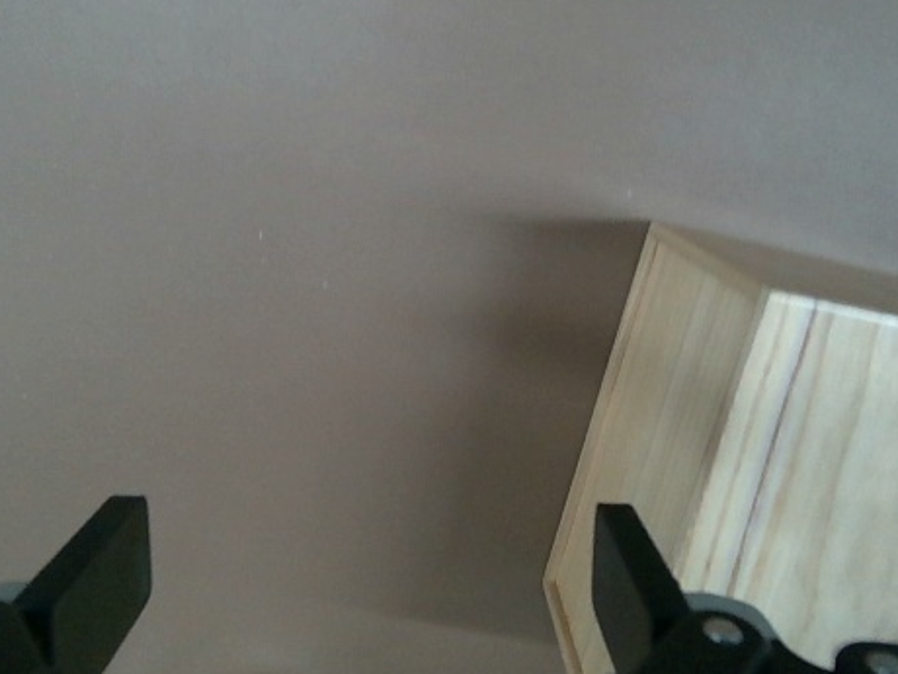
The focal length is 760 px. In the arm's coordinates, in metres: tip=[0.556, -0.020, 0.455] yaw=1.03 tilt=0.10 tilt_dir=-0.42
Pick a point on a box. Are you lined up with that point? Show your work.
Box: at (824, 489)
Spot straight below the gripper: (400, 230)
Offset right in the image ≈ 0.249 m
Offset up in the image ≈ -0.128 m
Image right, in the arm's axes = (cos(yaw), sin(yaw)) = (cos(1.03), sin(1.03)) = (0.515, 0.857)
Image up, in the arm's axes = (-sin(yaw), cos(yaw)) = (-0.857, 0.515)
Move = offset right × image right + offset up × image up = 0.249 × (0.515, 0.857) + (-0.128) × (-0.857, 0.515) = (0.238, 0.147) m
Target = tip + move = (0.556, -0.020) + (0.238, 0.147) = (0.794, 0.127) m
Distance to move = √(0.238² + 0.147²) = 0.280 m
Lined up (within 0.02 m)? 0.280 ≥ 0.02, so no
